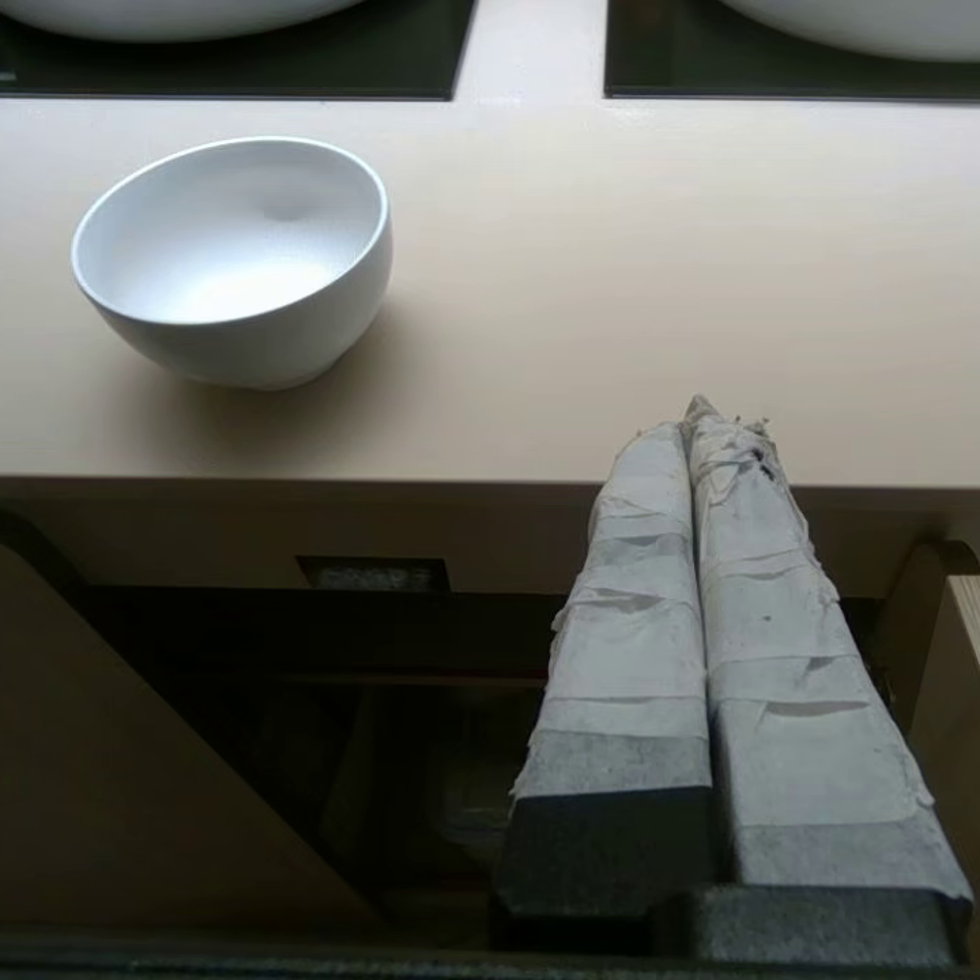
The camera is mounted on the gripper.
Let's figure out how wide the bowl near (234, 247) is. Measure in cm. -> about 11.1 centimetres
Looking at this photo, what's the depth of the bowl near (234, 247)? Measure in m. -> about 0.372 metres
